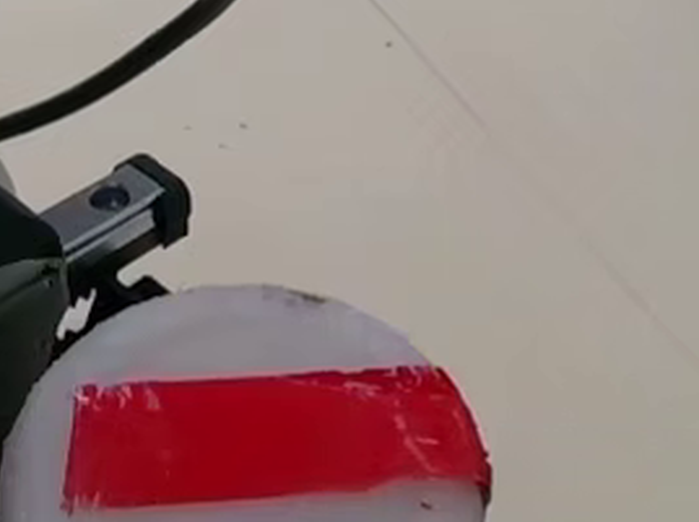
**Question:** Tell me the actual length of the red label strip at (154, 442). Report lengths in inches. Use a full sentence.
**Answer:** End to end, the red label strip at (154, 442) spans about 1.3 inches.

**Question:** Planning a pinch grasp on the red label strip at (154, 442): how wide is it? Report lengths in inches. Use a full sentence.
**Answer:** To fit around the red label strip at (154, 442), the fingers should spread 0.4 inches.

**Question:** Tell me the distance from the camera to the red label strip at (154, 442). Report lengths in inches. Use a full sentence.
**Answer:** The distance between the camera and the red label strip at (154, 442) comes out to 3.3 inches.

